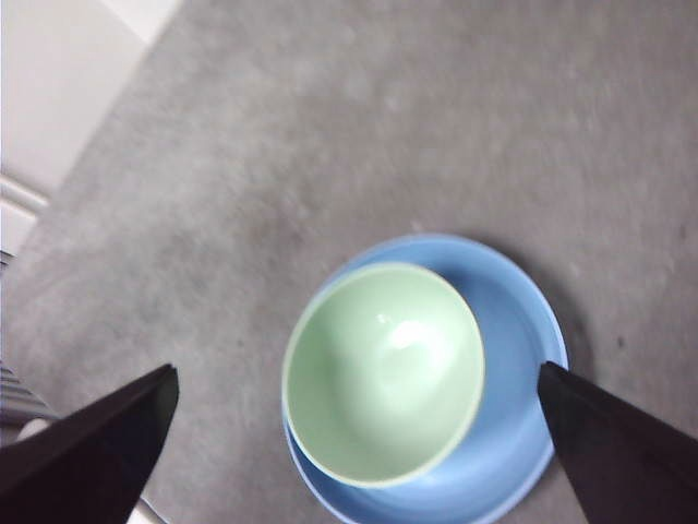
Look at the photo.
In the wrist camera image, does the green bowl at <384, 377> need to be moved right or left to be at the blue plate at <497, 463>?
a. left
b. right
b
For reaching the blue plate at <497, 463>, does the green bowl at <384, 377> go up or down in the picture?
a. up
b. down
b
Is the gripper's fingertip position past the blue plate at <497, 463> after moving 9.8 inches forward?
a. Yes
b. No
a
